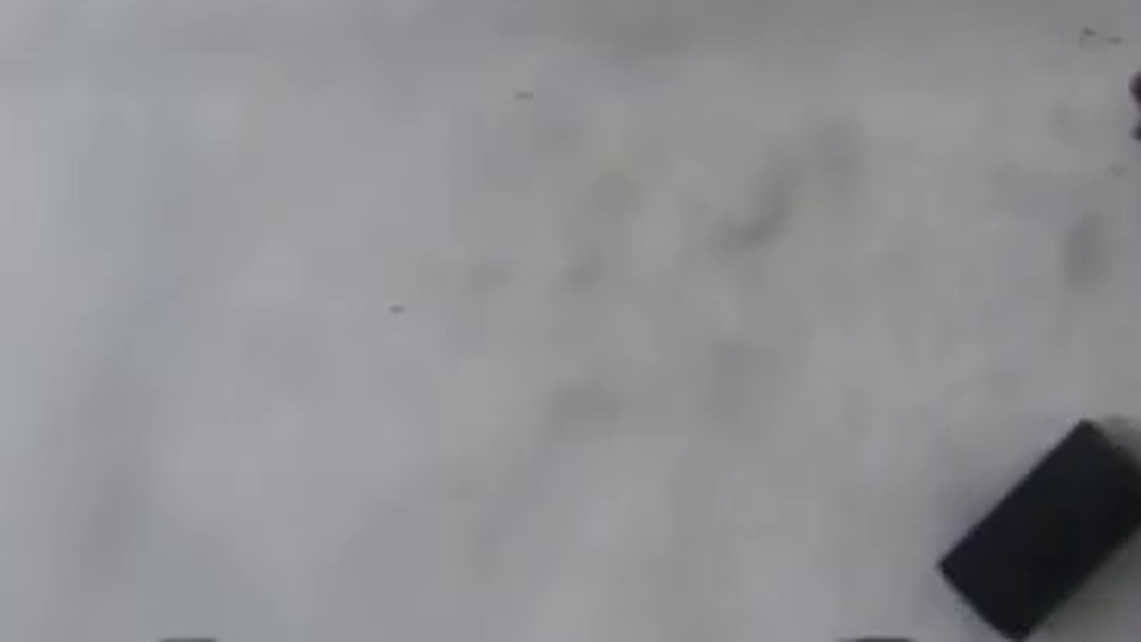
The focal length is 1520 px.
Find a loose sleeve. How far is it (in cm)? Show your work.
Location: (1055, 531)
Edges: (974, 611), (1132, 453)
Size in the image = sqrt((1132 - 974)^2 + (611 - 453)^2) = 223 px
True size ≈ 3.4 cm
Depth = focal length * true size / size in the image = 1520 * 3.4 / 223 = 23.2 cm
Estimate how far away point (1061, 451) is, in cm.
24.2
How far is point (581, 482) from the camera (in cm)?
28.3
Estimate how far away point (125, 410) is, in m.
0.323
